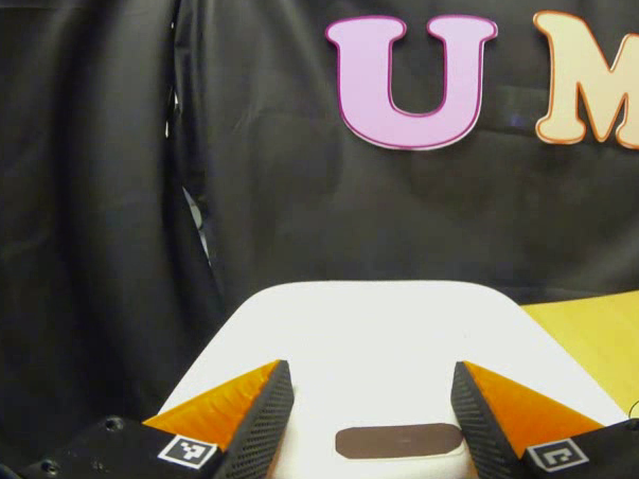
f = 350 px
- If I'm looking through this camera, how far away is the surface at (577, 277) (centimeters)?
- Estimated at 57.3 cm.
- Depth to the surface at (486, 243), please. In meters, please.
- It's about 0.586 m away.
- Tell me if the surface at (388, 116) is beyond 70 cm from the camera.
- no
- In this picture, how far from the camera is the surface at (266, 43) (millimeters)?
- It's 506 mm away.
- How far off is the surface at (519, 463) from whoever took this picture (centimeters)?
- 5.8 cm from the camera.
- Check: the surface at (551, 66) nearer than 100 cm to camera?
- yes
